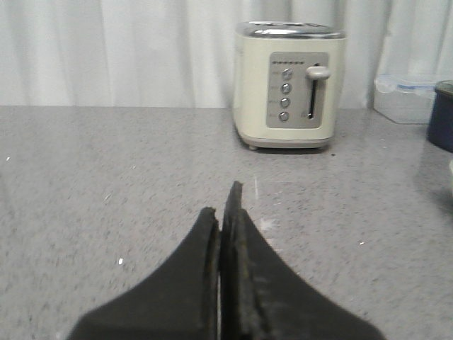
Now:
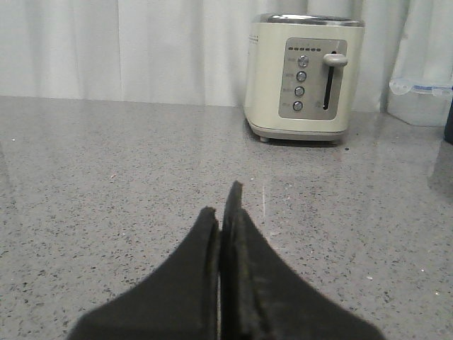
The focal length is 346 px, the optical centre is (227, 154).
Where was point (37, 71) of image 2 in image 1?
[25, 79]
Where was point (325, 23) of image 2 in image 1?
[307, 37]
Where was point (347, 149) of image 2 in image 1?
[333, 154]
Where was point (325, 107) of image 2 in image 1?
[310, 116]
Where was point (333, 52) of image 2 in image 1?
[316, 64]
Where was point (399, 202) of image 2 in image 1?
[379, 215]
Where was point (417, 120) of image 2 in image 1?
[401, 118]
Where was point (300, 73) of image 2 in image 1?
[285, 85]
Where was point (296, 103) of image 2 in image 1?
[283, 113]
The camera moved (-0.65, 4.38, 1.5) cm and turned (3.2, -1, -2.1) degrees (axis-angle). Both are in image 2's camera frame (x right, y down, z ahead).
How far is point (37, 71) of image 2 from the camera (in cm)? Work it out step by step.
Match in image 1: (25, 79)
Lens distortion: small
Corrected for the turn = (25, 79) rotated by (-3.2, 1, 2.1) degrees = (38, 93)
Parallax in y = 93 - 71 = 22 px
Pixels from centre = 93 - 154 = -61 px
Depth = (focal length * move down - pixels from centre * move ahead) / parallax = (346 * 4.38 - (-61) * 1.5) / 22 = (1515.48 - (-91.5)) / 22 = 1606.98 / 22 = 73.0 cm
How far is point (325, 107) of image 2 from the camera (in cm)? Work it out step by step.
Match in image 1: (310, 116)
Lens distortion: small
Corrected for the turn = (310, 116) rotated by (-3.2, 1, 2.1) degrees = (317, 139)
Parallax in y = 139 - 107 = 32 px
Pixels from centre = 139 - 154 = -15 px
Depth = (focal length * move down - pixels from centre * move ahead) / parallax = (346 * 4.38 - (-15) * 1.5) / 32 = (1515.48 - (-22.5)) / 32 = 1537.98 / 32 = 48.1 cm
